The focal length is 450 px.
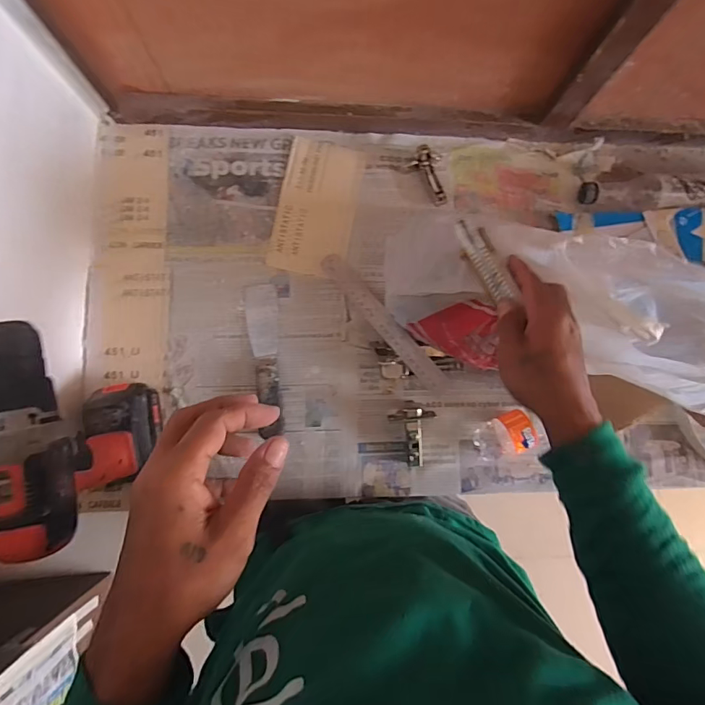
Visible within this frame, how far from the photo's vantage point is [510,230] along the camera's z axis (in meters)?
0.46

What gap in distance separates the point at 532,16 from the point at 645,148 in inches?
13.23

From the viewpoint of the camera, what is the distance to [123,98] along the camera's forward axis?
574 mm

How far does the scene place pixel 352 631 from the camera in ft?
0.92

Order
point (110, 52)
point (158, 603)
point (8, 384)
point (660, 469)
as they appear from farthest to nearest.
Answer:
point (660, 469) > point (110, 52) > point (8, 384) > point (158, 603)

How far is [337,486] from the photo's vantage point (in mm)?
591

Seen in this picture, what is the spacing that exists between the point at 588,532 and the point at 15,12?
689 mm

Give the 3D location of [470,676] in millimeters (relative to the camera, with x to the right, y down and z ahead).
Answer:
(63, 172, 247)

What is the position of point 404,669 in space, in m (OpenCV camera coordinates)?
(0.028, 0.169, 0.250)

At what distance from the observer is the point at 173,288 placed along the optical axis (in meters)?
0.60

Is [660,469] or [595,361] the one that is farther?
[660,469]

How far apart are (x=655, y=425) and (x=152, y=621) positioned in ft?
2.08

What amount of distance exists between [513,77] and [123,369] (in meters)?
0.61

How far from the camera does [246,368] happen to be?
0.60 metres

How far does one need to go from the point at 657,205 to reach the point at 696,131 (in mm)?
133

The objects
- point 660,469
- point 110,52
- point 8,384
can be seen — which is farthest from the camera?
point 660,469

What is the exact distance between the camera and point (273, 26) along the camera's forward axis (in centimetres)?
45.8

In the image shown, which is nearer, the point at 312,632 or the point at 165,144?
the point at 312,632

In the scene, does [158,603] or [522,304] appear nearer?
[158,603]

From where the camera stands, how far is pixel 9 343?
0.38 m

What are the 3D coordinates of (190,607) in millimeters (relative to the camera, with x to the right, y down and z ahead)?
(-93, 147, 275)

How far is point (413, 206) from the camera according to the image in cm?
61.7

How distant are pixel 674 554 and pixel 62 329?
64.7cm
